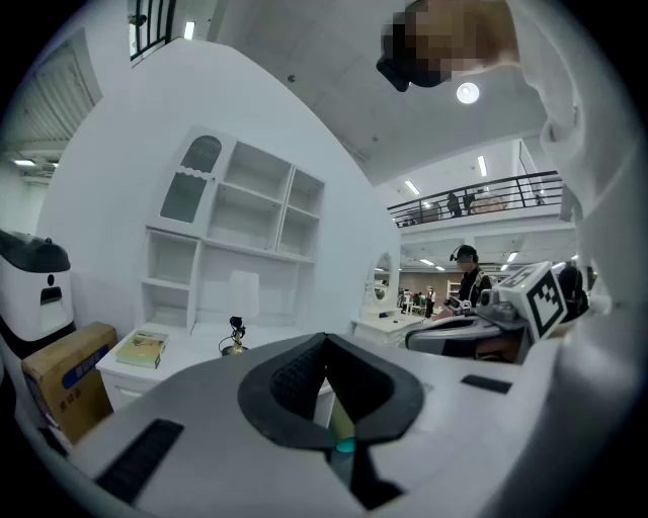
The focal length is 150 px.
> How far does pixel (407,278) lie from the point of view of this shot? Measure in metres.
6.34 m
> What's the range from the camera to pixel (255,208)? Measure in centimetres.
101 cm
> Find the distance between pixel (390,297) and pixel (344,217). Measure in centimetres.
138 cm
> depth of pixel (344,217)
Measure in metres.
1.59 m
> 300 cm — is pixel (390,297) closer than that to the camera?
yep
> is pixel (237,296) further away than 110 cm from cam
nope
